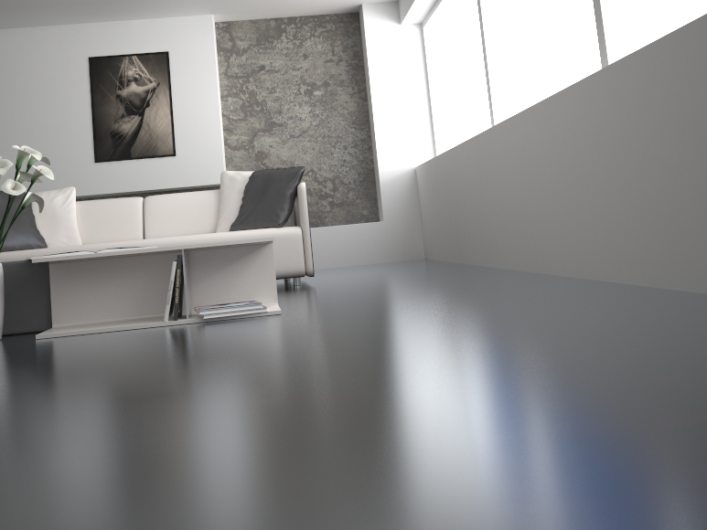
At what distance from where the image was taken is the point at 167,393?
175cm

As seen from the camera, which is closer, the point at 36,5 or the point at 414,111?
the point at 36,5

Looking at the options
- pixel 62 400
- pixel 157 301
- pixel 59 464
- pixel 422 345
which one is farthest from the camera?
pixel 157 301

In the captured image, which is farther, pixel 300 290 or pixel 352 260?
pixel 352 260

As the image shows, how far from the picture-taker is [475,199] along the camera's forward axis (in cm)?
552

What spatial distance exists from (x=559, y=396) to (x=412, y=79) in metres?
6.53

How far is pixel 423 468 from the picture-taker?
3.48 feet

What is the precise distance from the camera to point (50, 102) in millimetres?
7290

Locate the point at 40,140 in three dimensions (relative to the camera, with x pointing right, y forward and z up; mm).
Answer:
(-2894, 7294, 1142)

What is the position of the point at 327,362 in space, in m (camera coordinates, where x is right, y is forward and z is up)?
(-0.06, 1.98, -0.23)

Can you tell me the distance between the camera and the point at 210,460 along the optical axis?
3.90ft

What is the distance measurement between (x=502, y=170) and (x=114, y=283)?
2392 mm

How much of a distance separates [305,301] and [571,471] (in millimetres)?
2966

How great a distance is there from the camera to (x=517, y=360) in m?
1.77

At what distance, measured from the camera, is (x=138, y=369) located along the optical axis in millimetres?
2141

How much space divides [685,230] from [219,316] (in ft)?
5.78

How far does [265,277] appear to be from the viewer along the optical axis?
142 inches

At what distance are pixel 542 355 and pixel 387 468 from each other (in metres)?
0.83

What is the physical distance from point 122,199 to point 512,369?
14.8ft

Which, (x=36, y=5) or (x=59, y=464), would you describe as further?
(x=36, y=5)

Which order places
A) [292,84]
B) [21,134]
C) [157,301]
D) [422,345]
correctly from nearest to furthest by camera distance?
1. [422,345]
2. [157,301]
3. [21,134]
4. [292,84]

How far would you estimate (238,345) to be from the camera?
244cm

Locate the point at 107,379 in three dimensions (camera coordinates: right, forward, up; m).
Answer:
(-0.60, 2.02, -0.28)
